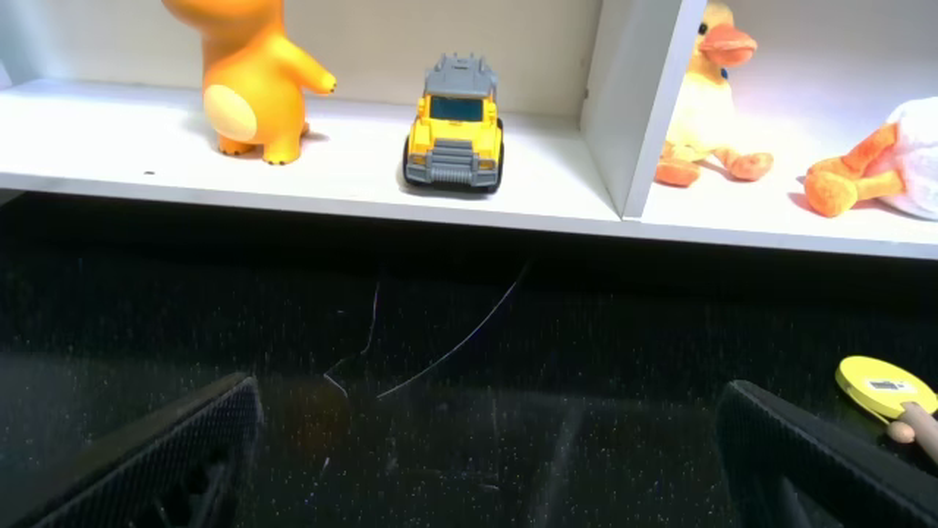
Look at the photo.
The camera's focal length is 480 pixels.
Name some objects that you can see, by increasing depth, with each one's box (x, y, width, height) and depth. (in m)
- yellow toy truck: [403, 54, 101, 140], 0.279 m
- yellow round toy: [835, 356, 103, 107], 0.295 m
- orange dinosaur figurine: [163, 0, 173, 164], 0.298 m
- white orange plush toy: [805, 97, 133, 123], 0.299 m
- white shelf: [642, 104, 296, 154], 0.317 m
- yellow duck plush toy: [655, 1, 119, 185], 0.332 m
- white shelf: [0, 81, 620, 151], 0.349 m

